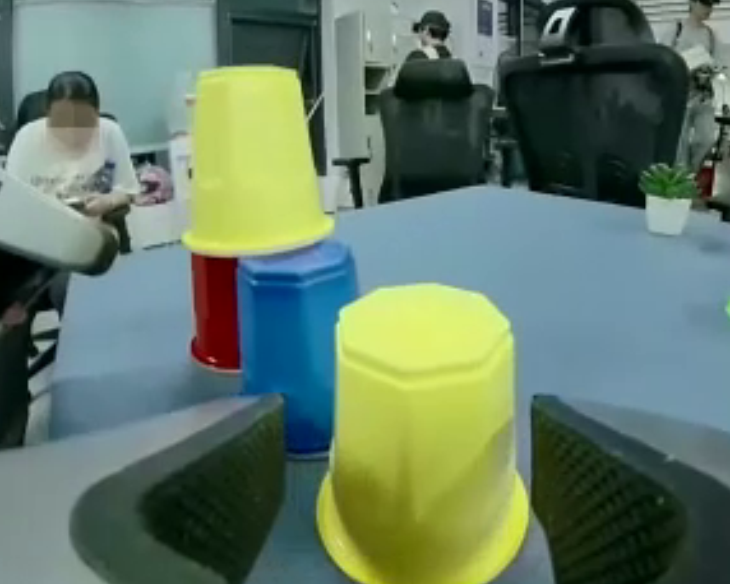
Which is closer to the camera if you compare pixel (x=414, y=138) and pixel (x=486, y=480)?
Answer:
pixel (x=486, y=480)
What's the camera's distance to pixel (x=322, y=59)? (in m) Leave out the unit.
Answer:
3.182
camera to pixel (x=248, y=21) distance pls
(in m) Leave out the unit.
Answer:
2.823
How far off is pixel (x=261, y=445) from whoever took this picture? (in m) Leave out the unit.
Answer:
0.088
Report the depth value at pixel (x=223, y=483). (in m) Leave out the unit.
Answer:
0.075
